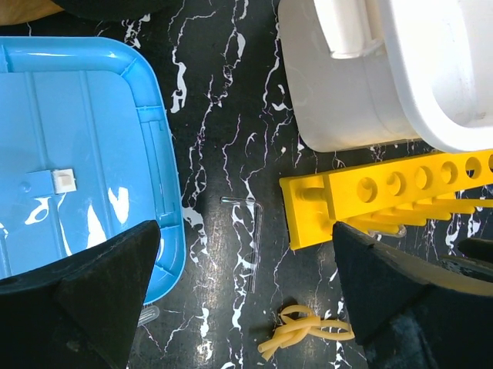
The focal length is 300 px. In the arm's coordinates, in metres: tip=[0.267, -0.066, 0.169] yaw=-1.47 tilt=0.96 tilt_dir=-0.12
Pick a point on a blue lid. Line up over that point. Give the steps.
Blue lid: pixel (82, 111)
Going straight down, the gripper lands at: (197, 215)
Error right in the image ~ -0.105 m
Error up in the image ~ 0.092 m
Image right, in the arm's axes = (cos(yaw), sin(yaw)) = (cos(-1.47), sin(-1.47)) = (0.101, -0.995)
Image up, in the arm's axes = (-sin(yaw), cos(yaw)) = (0.995, 0.101)
Move = error right * image right + error up * image up = -0.105 * (0.101, -0.995) + 0.092 * (0.995, 0.101) = (0.081, 0.114) m
Goal = tip + move = (0.267, -0.066) + (0.081, 0.114) = (0.348, 0.048) m
Length of the move = sqrt(0.081**2 + 0.114**2) = 0.140 m
Already lined up (within 0.02 m)? 0.140 >= 0.02, so no
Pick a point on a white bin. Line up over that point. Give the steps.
White bin: pixel (382, 71)
Going straight down, the gripper lands at: (197, 215)
Error right in the image ~ 0.092 m
Error up in the image ~ 0.097 m
Image right, in the arm's axes = (cos(yaw), sin(yaw)) = (cos(-1.47), sin(-1.47)) = (0.101, -0.995)
Image up, in the arm's axes = (-sin(yaw), cos(yaw)) = (0.995, 0.101)
Move = error right * image right + error up * image up = 0.092 * (0.101, -0.995) + 0.097 * (0.995, 0.101) = (0.106, -0.082) m
Goal = tip + move = (0.267, -0.066) + (0.106, -0.082) = (0.373, -0.148) m
Length of the move = sqrt(0.106**2 + (-0.082)**2) = 0.134 m
Already lined up (within 0.02 m)? 0.134 >= 0.02, so no
